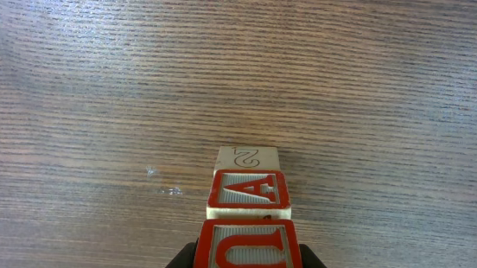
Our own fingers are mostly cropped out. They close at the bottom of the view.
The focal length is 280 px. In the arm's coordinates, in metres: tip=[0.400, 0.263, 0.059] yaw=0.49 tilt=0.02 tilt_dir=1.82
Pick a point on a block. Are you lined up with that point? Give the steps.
Block: at (248, 194)
Where the gripper would land: (248, 169)
Error right in the image: about 0.000 m
Error up in the image: about 0.015 m (measured in the arm's xy plane; from this camera angle, the point appears below the landing spot)
Image right, in the arm's axes = (cos(yaw), sin(yaw)) = (cos(0.49), sin(0.49)) = (0.882, 0.471)
Image up, in the arm's axes = (-sin(yaw), cos(yaw)) = (-0.471, 0.882)
Move = error right * image right + error up * image up = 0.000 * (0.882, 0.471) + 0.015 * (-0.471, 0.882) = (-0.007, 0.013) m
New position = tip + move = (0.400, 0.263) + (-0.007, 0.013) = (0.393, 0.276) m
Length of the move = sqrt((-0.007)^2 + 0.013^2) = 0.015 m
Lined up (within 0.02 m)? 0.015 < 0.02, so yes
